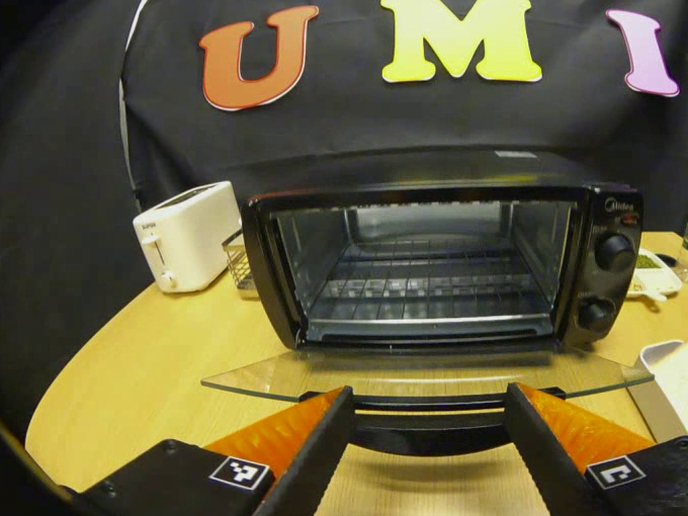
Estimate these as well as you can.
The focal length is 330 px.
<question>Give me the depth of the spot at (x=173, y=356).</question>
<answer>The camera is separated from the spot at (x=173, y=356) by 13.9 inches.</answer>
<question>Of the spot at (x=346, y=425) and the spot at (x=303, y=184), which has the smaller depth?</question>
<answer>Of the spot at (x=346, y=425) and the spot at (x=303, y=184), nearest the camera position is the spot at (x=346, y=425).</answer>
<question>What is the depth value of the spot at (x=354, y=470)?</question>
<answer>From the viewpoint of this photo, the spot at (x=354, y=470) is 7.7 inches away.</answer>
